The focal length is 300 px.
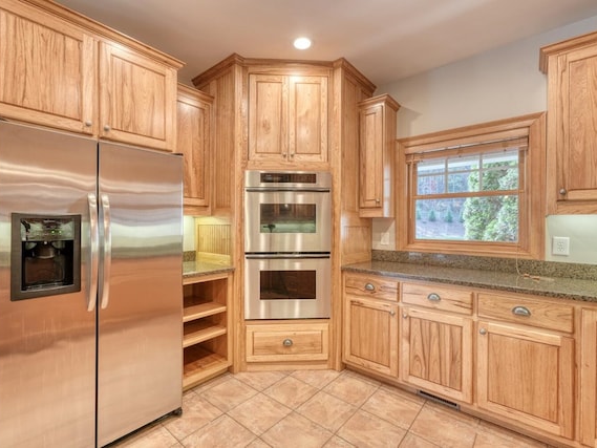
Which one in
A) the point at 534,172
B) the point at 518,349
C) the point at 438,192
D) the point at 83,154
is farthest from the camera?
the point at 438,192

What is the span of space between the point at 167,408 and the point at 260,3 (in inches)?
103

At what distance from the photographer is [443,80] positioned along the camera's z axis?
2622 mm

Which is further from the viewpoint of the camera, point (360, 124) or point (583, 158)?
point (360, 124)

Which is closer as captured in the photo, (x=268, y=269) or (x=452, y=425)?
(x=452, y=425)

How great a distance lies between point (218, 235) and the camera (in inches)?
103

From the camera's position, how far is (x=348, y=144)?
261cm

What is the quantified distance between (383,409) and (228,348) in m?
1.25

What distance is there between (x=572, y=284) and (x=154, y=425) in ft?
8.92

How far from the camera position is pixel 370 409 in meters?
2.05

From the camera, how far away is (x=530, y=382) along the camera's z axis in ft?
5.80

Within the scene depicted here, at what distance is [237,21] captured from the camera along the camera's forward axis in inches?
78.8

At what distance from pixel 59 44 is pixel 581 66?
9.59 ft

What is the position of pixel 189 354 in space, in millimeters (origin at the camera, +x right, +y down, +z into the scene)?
(-967, 1149, 2605)

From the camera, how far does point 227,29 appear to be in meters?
2.09

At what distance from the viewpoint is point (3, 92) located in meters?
1.34

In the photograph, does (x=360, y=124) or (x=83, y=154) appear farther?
(x=360, y=124)

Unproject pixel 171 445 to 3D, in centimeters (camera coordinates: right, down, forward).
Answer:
(-73, 126, 168)

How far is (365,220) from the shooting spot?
114 inches

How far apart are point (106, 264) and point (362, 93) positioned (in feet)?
8.30

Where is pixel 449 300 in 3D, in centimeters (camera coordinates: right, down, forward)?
(101, 51, 203)

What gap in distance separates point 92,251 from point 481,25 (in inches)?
111

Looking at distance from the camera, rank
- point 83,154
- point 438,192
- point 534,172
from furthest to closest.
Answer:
1. point 438,192
2. point 534,172
3. point 83,154
